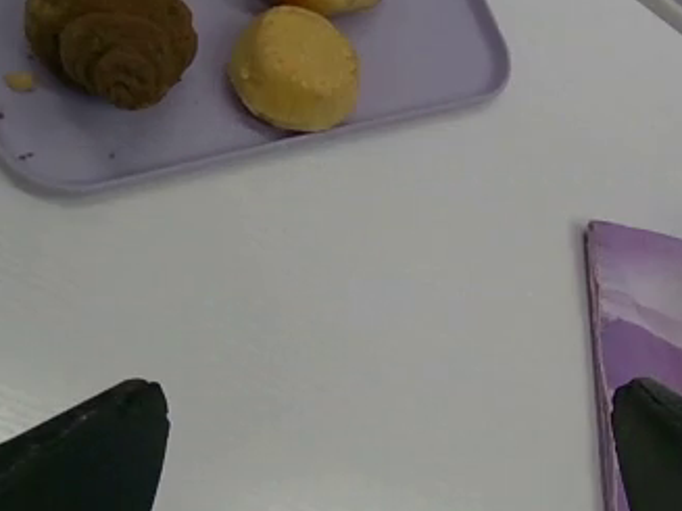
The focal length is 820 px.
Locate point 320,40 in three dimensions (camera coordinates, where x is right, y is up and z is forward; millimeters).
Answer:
(-9, 106, 416)

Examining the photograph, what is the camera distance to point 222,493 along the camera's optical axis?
0.361 metres

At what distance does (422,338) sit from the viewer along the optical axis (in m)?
0.428

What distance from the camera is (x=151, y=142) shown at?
15.83 inches

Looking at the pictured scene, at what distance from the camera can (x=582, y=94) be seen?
0.541 meters

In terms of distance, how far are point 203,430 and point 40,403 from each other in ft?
0.223

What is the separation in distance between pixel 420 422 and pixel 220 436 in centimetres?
10.3

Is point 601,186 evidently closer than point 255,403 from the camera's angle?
No

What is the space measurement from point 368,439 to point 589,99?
289 millimetres

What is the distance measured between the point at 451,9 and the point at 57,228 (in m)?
0.277

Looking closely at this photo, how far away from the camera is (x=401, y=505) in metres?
0.392

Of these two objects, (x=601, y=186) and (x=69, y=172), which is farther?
(x=601, y=186)

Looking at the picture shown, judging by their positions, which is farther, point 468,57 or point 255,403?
point 468,57

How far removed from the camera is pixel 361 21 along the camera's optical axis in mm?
479

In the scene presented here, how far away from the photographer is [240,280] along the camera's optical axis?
398mm

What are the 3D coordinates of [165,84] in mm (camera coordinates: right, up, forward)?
(-73, 72, 358)

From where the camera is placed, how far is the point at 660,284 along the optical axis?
1.650ft

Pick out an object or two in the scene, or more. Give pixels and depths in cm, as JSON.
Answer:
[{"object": "lavender tray", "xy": [426, 55], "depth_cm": 49.2}, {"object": "bread", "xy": [113, 23], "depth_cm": 35.0}]
